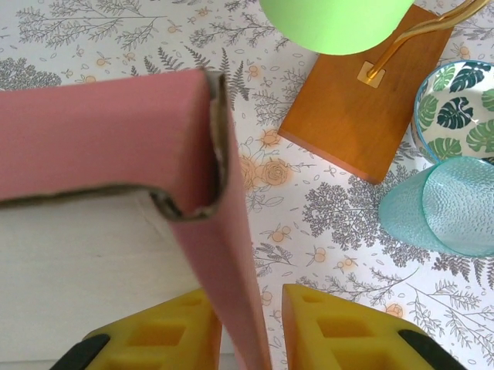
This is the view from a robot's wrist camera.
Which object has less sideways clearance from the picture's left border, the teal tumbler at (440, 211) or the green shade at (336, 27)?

The green shade

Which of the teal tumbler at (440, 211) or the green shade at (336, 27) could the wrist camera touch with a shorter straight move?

The green shade

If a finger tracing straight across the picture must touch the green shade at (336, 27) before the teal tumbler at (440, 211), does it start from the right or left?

Left

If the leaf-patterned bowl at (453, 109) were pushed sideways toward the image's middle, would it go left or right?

Left

